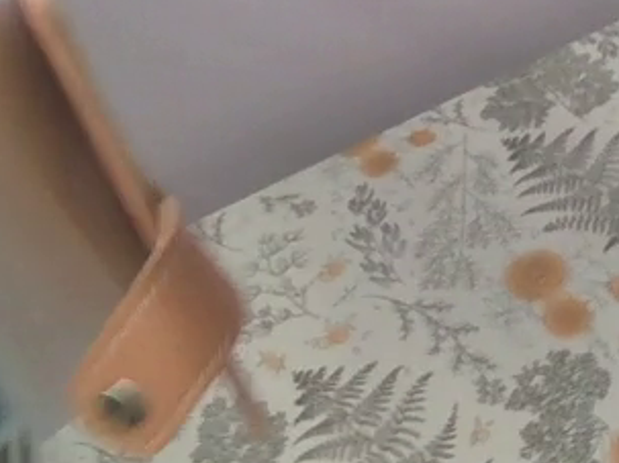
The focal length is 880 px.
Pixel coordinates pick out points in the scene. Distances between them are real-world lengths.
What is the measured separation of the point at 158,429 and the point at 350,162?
1.713 ft

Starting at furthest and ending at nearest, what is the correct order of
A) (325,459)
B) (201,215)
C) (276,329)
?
(201,215) → (276,329) → (325,459)

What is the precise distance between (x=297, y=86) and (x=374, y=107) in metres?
0.069

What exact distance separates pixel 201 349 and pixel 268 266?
465 millimetres

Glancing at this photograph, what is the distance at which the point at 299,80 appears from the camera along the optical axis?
69.1 centimetres

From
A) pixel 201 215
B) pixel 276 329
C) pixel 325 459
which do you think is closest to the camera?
pixel 325 459

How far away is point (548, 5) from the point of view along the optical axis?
70.7 centimetres

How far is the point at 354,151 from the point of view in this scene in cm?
68.6

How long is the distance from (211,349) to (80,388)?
2.4 centimetres

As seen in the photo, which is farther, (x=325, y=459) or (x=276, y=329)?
(x=276, y=329)

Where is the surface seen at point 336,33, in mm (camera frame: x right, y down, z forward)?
(22, -151, 676)

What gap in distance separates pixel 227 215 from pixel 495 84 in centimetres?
23.2

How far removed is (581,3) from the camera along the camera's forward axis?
2.343 ft

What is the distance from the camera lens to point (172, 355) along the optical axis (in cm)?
16.5

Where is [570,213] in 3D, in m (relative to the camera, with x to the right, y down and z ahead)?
(0.173, -0.012, 0.562)

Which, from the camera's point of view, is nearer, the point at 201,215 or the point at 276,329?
the point at 276,329

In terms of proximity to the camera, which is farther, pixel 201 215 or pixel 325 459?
pixel 201 215

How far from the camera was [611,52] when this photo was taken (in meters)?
0.661

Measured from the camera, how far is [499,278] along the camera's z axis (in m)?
0.546

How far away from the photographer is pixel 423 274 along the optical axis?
0.571 m

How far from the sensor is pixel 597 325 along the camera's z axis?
1.619 feet

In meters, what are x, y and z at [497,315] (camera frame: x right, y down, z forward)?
(0.115, 0.051, 0.526)

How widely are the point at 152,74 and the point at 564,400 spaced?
1.235ft
